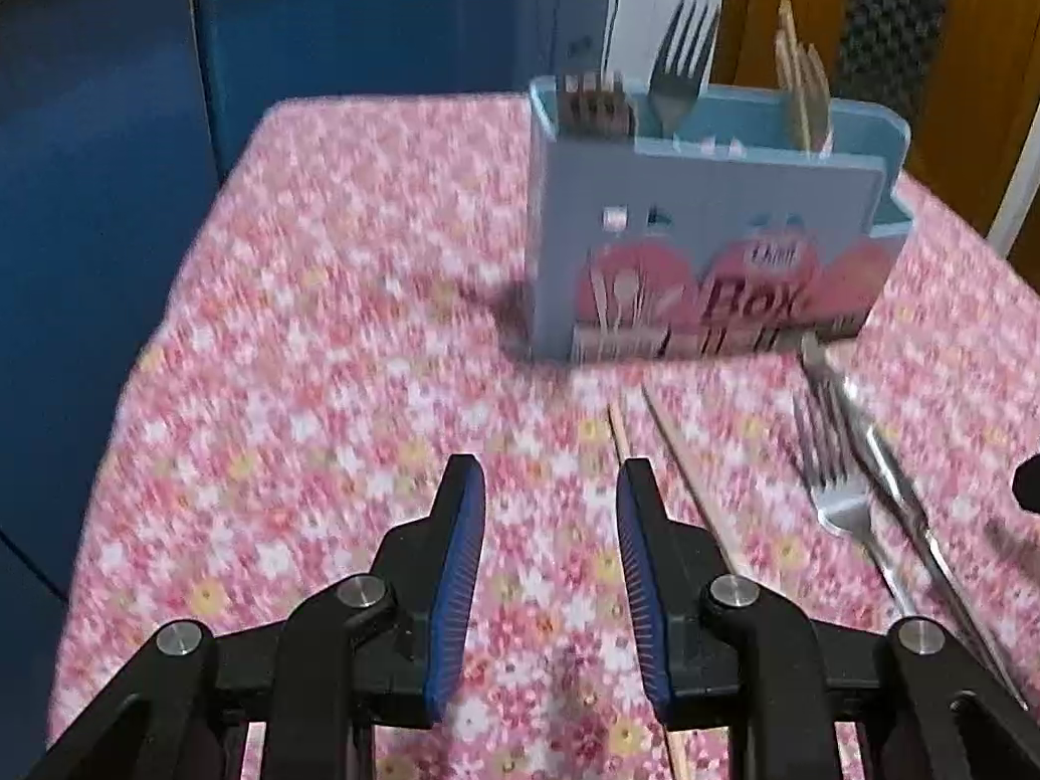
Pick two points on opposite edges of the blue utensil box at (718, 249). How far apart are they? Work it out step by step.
Physical span ~ 12.7 cm
Endpoints: (717, 354), (722, 86)
Span in the image = sqrt((722 - 717)**2 + (354 - 86)**2) = 268 px
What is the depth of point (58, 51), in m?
0.313
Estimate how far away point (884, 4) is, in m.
1.189
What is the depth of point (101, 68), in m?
0.358
